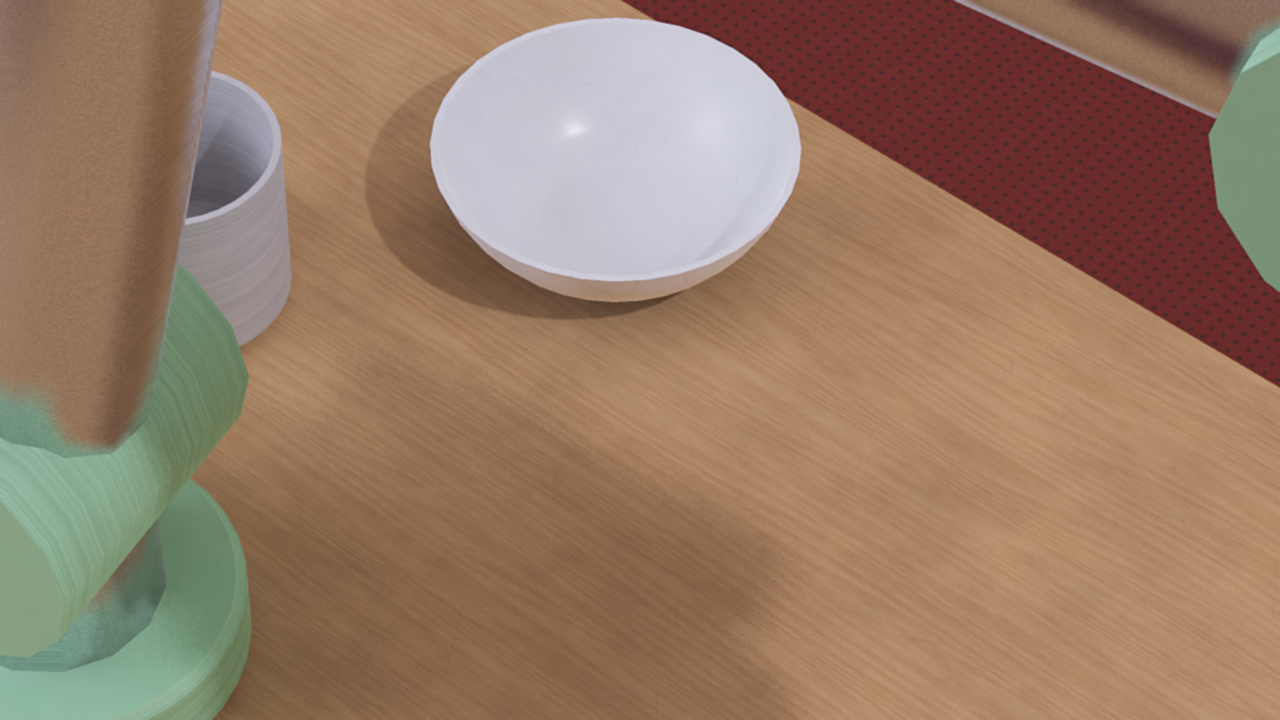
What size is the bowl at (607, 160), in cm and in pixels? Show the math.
True span ≈ 14.9 cm
Opposite edges: (432, 160), (799, 160)
Span in the image = 799 − 432 = 367 px
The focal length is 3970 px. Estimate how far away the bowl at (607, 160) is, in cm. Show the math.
Distance from the camera = focal length × true span / span in the image = 3970 × 14.9 / 367 = 161.2 cm
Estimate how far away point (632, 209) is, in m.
1.650
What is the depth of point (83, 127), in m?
1.209
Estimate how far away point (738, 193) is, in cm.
164.3
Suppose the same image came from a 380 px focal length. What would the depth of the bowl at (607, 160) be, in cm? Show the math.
Distance from the camera = focal length × true span / span in the image = 380 × 14.9 / 367 = 15.4 cm
